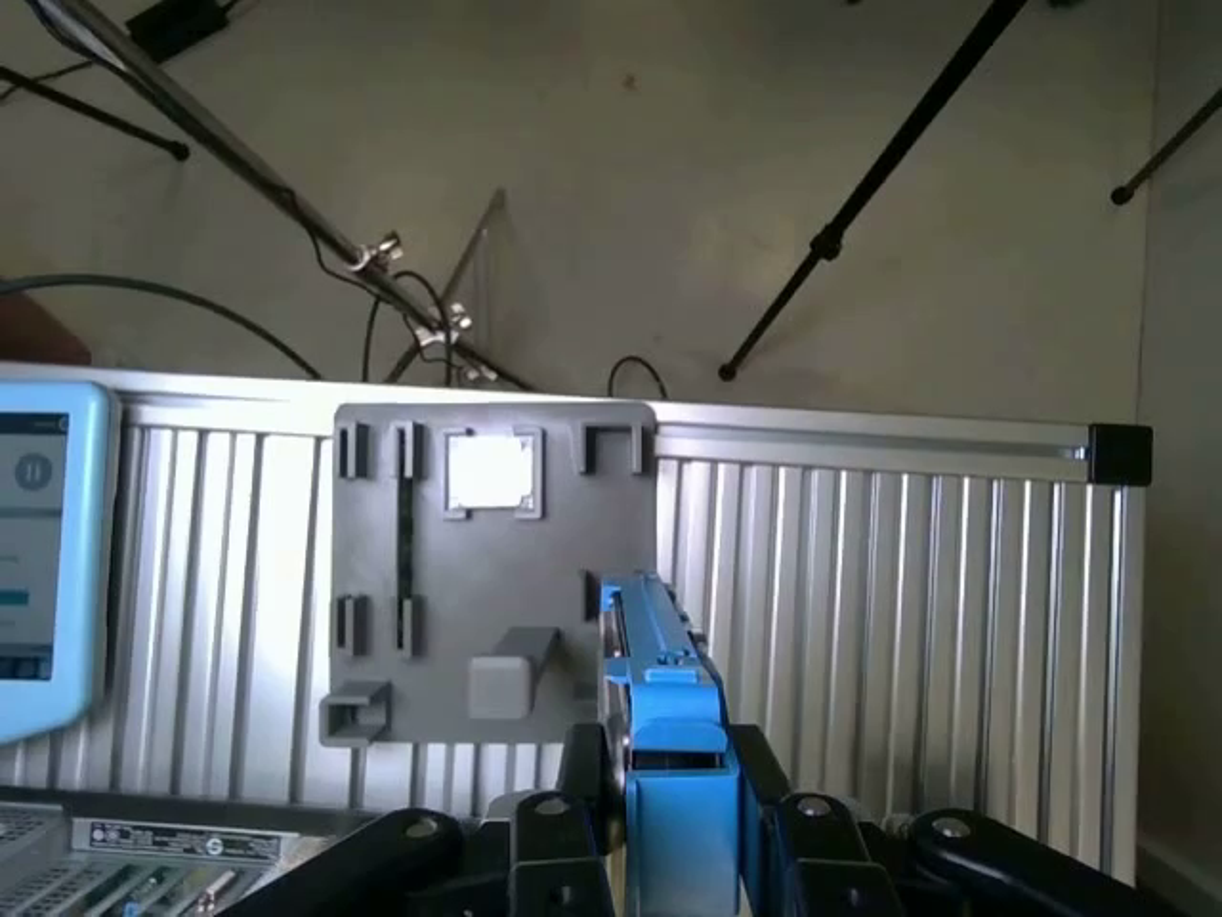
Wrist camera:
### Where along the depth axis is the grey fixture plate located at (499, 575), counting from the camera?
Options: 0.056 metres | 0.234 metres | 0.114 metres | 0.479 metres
0.479 metres

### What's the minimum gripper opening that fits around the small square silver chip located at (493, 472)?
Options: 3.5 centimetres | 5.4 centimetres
5.4 centimetres

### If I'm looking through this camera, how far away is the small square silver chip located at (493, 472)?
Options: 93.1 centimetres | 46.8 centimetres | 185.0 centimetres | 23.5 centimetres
46.8 centimetres

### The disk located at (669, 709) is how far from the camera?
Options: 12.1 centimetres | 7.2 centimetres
12.1 centimetres

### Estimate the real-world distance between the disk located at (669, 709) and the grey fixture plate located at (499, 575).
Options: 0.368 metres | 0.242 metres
0.368 metres

